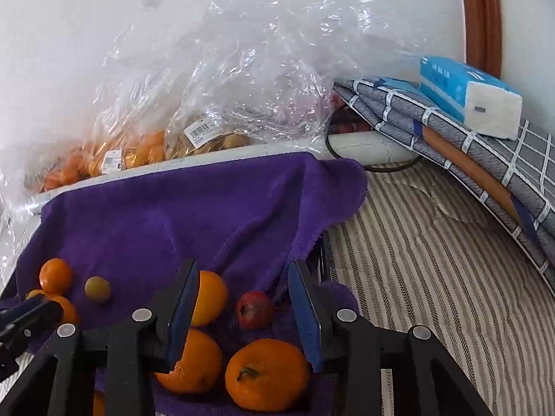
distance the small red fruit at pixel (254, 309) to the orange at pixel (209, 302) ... 2.7 centimetres
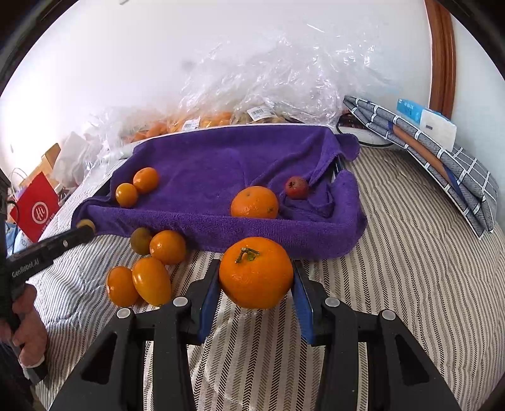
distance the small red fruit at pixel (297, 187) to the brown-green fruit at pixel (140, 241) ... 15.9 centimetres
